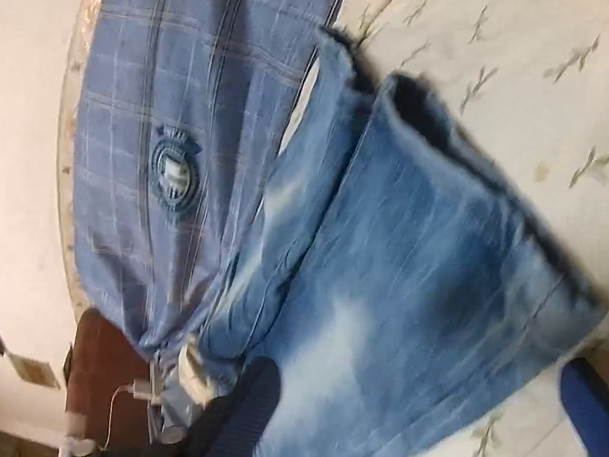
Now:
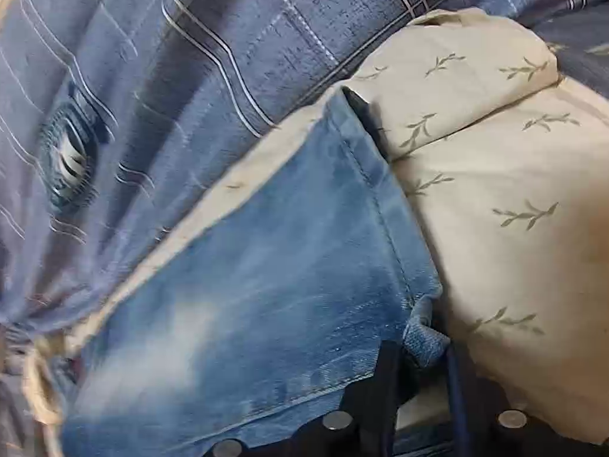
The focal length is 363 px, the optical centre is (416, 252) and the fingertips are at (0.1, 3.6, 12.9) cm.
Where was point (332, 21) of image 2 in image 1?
[309, 0]
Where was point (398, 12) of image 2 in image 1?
out of view
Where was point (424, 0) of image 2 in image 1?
out of view
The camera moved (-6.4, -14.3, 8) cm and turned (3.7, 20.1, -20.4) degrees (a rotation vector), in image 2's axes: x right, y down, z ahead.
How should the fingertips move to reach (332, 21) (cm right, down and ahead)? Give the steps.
Same point in image 1: (309, 0)
Lens distortion: too large to triangulate
Estimated depth: about 22.8 cm
Right of the camera: about -6.3 cm
Down from the camera: about -17.4 cm
From the fingertips = (right, down, depth) - fingertips = (-6.3, -17.4, 22.8) - (0.1, 3.6, 12.9) = (-6.4, -21.0, 9.9) cm
Is that point where the fingertips would close? no
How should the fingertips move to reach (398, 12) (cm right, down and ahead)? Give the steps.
Same point in image 1: out of view, so can't triangulate
Estimated depth: about 22.7 cm
Right of the camera: about -1.4 cm
Down from the camera: about -17.8 cm
From the fingertips = (right, down, depth) - fingertips = (-1.4, -17.8, 22.7) - (0.1, 3.6, 12.9) = (-1.5, -21.4, 9.8) cm
Is that point where the fingertips would close? no
